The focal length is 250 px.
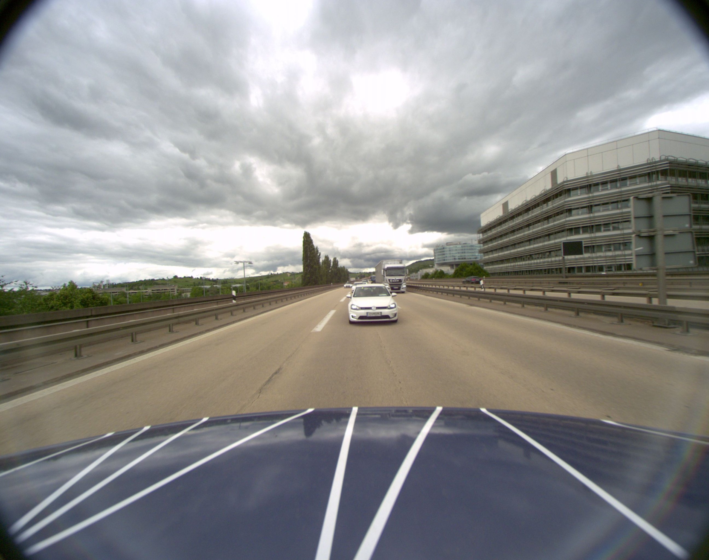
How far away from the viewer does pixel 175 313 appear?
9662 millimetres

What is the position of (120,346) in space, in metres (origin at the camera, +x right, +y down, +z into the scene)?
(-6.69, 1.79, 7.07)

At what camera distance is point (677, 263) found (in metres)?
6.24

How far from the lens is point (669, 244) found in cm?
623

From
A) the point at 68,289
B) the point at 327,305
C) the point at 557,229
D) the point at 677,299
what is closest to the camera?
the point at 677,299

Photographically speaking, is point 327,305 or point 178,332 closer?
point 178,332

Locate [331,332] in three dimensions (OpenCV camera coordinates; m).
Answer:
(-0.81, 1.67, 8.33)

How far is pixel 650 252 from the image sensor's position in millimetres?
6199

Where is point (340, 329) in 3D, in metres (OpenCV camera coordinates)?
(-0.53, 1.65, 8.91)

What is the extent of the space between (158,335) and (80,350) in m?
3.29

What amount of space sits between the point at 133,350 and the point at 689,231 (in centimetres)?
1459

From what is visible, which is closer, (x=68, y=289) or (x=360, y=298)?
(x=360, y=298)

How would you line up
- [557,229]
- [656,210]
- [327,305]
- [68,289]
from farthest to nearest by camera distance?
[557,229]
[68,289]
[327,305]
[656,210]

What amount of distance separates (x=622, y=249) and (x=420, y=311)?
63602 millimetres

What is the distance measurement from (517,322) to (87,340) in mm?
11874

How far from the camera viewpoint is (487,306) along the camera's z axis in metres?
12.7

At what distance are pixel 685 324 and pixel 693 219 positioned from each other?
3194 millimetres

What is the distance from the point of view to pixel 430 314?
11264mm

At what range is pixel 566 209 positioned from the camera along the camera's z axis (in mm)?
53851

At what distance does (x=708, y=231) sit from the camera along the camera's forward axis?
5102 cm

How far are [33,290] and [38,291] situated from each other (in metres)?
4.32

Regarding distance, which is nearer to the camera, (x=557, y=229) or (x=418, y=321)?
(x=418, y=321)

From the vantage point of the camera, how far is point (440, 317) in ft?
34.5
